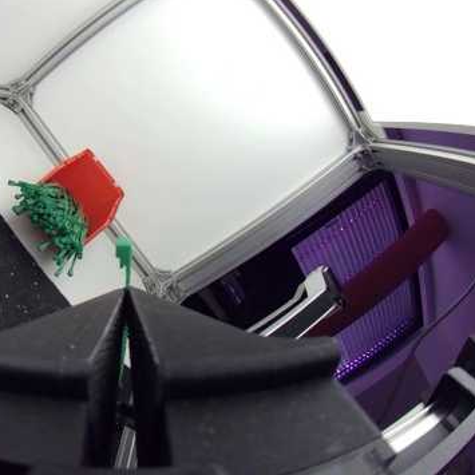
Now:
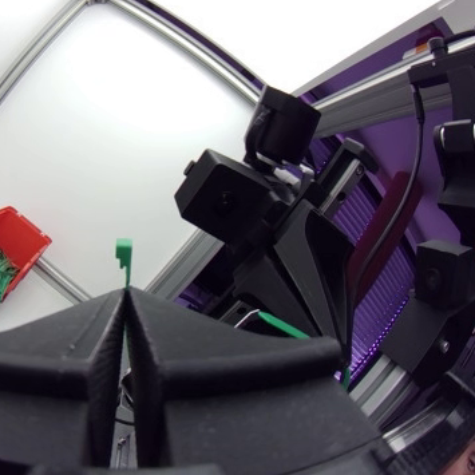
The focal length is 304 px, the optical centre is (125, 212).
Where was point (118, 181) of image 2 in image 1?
[199, 148]
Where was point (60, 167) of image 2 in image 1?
[144, 119]
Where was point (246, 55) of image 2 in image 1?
[354, 69]
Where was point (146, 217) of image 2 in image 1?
[217, 190]
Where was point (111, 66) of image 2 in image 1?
[218, 31]
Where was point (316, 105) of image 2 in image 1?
[403, 142]
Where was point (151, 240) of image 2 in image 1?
[216, 213]
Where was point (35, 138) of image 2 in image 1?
[123, 82]
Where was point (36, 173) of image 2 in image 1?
[117, 118]
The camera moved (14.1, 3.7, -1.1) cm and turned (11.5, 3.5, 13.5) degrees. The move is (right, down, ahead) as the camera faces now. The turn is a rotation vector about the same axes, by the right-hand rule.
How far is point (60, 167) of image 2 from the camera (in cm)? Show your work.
Same point in image 1: (144, 119)
Lens distortion: small
Without the rotation = (144, 119) rotated by (-11.5, -3.5, -13.5) degrees = (111, 183)
Disparity in x = 111 - 60 = 51 px
Pixels from centre = 111 - 125 = -14 px
Depth = (focal length × move right - pixels from centre × move ahead) / disparity = (304 × 14.1 - (-14) × (-1.1)) / 51 = (4286.4 - 15.4) / 51 = 4271 / 51 = 83.7 cm
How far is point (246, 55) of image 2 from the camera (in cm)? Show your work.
Same point in image 1: (354, 69)
Lens distortion: too large to triangulate
Depth by eye ≈ 64.2 cm
